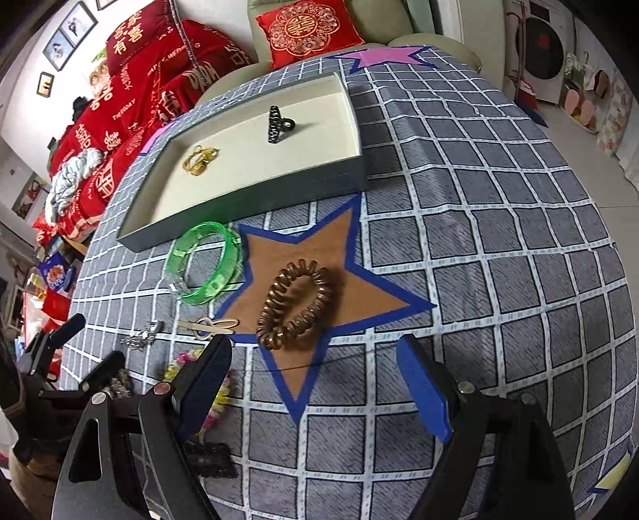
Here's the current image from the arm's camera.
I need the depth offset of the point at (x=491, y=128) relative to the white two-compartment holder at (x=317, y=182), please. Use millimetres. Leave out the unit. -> Not in view
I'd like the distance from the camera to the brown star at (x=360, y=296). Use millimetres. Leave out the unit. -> 148
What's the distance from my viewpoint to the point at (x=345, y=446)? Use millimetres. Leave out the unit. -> 112
